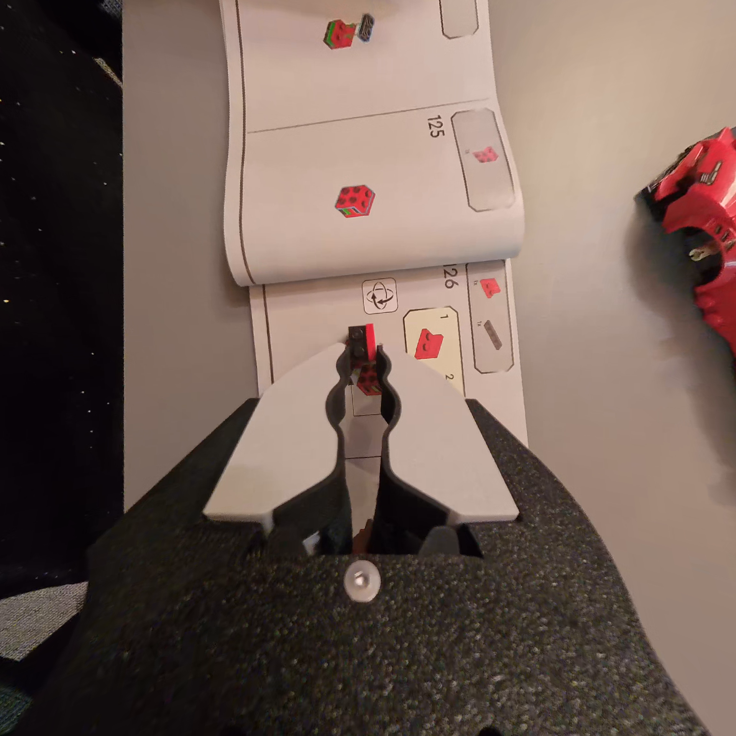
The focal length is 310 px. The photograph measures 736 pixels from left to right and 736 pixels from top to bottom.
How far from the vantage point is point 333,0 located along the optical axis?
15.2 cm

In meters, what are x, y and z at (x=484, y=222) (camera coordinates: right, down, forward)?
(0.048, -0.060, 0.127)

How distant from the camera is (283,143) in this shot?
14.6cm

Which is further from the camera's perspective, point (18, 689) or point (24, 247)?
point (18, 689)

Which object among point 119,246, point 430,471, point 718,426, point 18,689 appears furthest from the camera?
point 18,689

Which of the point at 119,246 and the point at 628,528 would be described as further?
the point at 119,246

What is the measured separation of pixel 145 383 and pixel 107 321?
0.041 metres

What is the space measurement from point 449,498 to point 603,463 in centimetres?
11.7

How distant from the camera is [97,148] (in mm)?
165

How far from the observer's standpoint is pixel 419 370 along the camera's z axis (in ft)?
0.357

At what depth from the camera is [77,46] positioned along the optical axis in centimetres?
17.5

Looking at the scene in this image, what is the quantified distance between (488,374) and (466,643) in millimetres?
116

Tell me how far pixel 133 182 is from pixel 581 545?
9.20 inches

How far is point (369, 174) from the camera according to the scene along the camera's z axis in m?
0.136

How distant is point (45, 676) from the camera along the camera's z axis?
0.210 meters

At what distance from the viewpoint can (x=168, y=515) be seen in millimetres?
63

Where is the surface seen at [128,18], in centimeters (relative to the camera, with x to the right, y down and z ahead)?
(-12.7, -18.6, 16.4)

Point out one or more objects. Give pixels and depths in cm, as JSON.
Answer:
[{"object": "open instruction booklet", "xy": [358, 167], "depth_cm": 13.8}]
